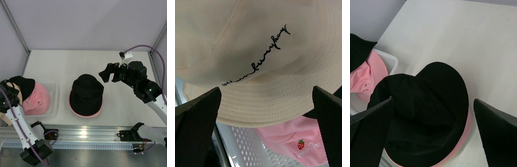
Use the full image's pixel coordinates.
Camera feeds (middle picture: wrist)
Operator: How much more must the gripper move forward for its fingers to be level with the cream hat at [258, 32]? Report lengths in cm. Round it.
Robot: 2cm
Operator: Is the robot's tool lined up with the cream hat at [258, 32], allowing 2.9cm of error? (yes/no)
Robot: no
